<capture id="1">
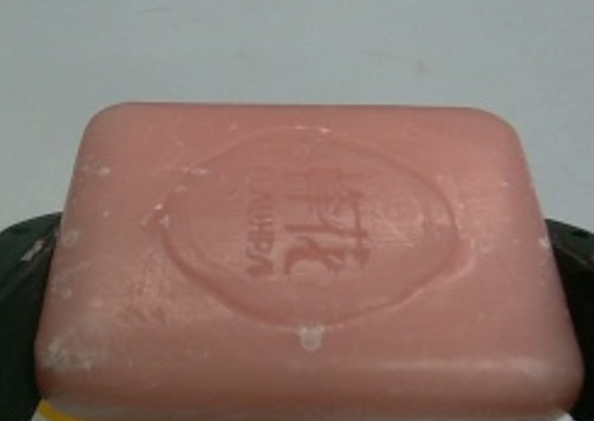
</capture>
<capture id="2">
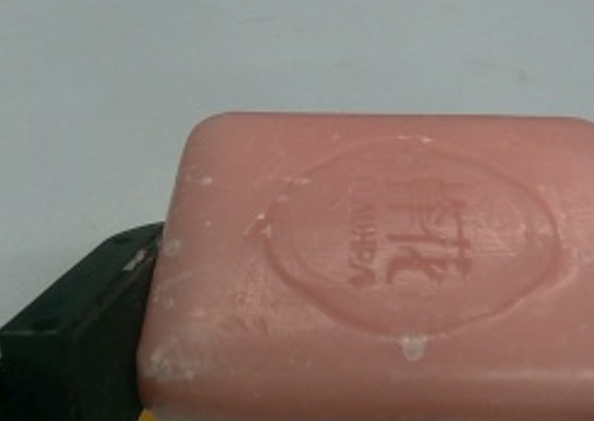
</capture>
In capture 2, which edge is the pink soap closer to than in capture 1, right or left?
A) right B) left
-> A
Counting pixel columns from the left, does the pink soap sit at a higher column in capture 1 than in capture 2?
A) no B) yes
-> A
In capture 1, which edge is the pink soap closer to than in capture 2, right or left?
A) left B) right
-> A
